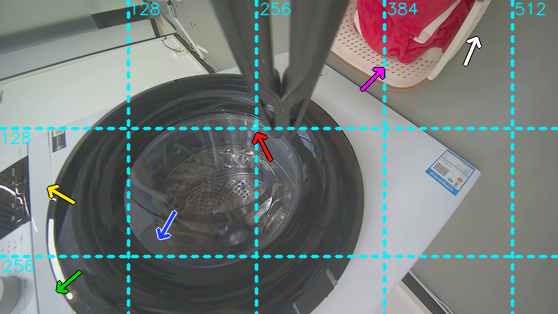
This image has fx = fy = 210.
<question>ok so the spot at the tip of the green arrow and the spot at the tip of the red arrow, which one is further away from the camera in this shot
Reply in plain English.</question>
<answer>The spot at the tip of the red arrow, it's more distant.</answer>
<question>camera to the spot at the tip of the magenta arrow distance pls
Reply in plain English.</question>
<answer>39.5 cm or so.</answer>
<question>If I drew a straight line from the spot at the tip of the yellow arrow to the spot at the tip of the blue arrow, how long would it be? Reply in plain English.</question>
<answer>I'd say 23.7 cm.</answer>
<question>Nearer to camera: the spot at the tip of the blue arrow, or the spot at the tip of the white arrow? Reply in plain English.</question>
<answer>That would be the spot at the tip of the blue arrow.</answer>
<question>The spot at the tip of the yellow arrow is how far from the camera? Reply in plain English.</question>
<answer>I'd say 34.3 cm.</answer>
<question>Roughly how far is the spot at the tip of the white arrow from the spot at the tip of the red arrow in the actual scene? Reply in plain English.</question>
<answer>Roughly 43.7 cm.</answer>
